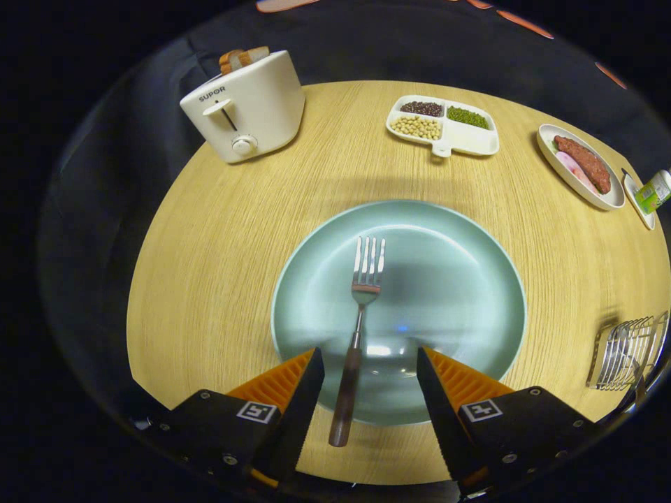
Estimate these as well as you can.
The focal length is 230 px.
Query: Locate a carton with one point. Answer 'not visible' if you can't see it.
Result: not visible
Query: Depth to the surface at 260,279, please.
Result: 9.1 in
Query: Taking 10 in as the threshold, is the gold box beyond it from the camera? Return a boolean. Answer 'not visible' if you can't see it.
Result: not visible
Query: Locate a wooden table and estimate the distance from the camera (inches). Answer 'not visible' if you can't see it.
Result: 211,279, 9.7 in
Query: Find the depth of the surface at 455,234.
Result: 7.3 in
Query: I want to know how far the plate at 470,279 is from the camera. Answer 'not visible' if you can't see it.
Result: 6.8 in
